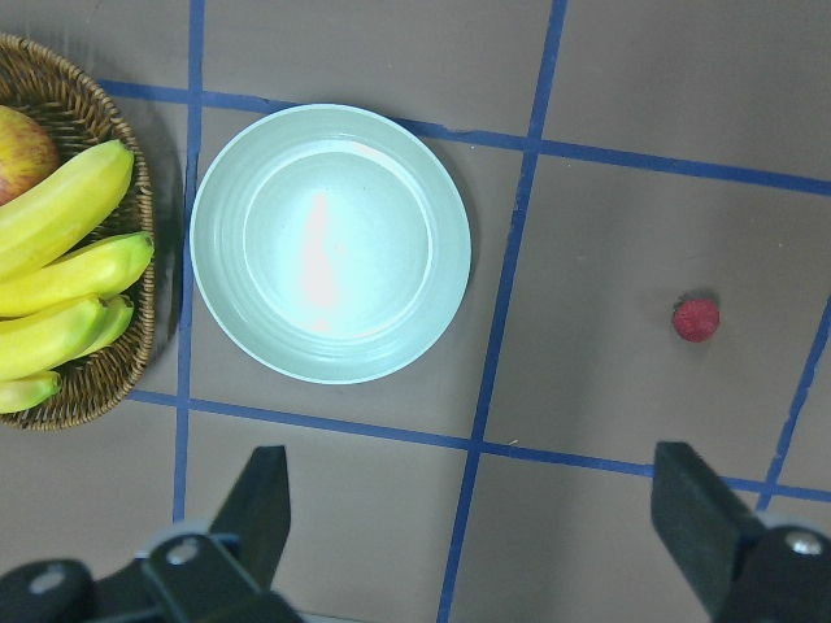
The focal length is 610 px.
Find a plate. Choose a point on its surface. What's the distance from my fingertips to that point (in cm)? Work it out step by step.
Where the fingertips would meet: pixel (469, 457), depth ≈ 15.9 cm
Plate: pixel (330, 232), depth ≈ 44.0 cm
Ahead = object depth - fingertip depth = 44.0 - 15.9 = 28.1 cm
Right of the fingertips ≈ -8.0 cm
Down from the fingertips ≈ -9.4 cm
Straight-line distance = √(ahead² + right² + down²) = √(28.1² + (-8.0)² + (-9.4)²) = 30.7 cm
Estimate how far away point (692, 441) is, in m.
0.481
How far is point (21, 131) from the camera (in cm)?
38.6
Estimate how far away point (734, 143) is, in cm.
41.6
